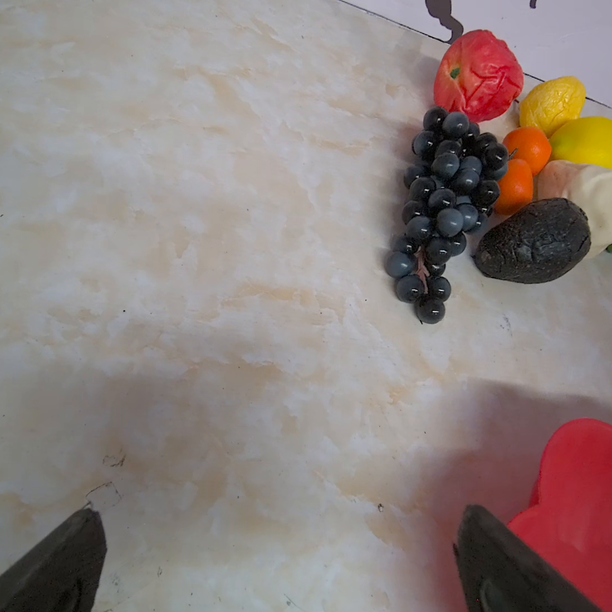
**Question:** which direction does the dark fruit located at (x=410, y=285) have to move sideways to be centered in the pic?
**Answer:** left

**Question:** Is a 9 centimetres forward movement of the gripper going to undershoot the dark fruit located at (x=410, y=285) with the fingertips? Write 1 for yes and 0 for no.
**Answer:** 1

